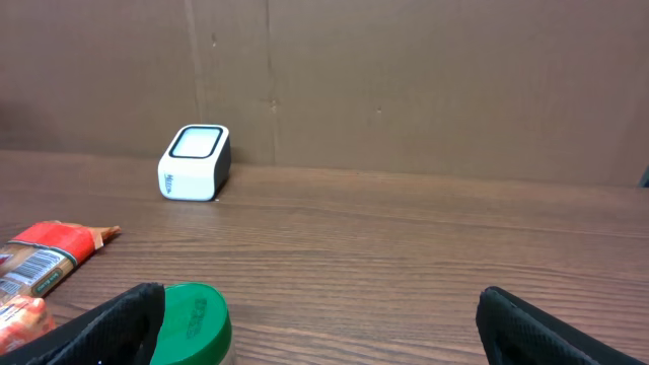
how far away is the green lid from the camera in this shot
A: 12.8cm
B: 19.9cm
B
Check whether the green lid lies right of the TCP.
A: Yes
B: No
B
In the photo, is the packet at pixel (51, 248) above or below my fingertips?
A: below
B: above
B
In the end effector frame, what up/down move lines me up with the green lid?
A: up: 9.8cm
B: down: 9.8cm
B
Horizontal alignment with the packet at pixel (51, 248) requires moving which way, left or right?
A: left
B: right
A
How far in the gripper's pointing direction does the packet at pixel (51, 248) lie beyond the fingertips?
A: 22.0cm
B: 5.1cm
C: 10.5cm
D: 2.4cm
A
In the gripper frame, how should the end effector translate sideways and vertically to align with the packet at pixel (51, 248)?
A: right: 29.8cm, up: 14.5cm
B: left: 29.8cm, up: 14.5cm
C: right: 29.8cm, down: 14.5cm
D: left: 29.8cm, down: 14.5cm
D
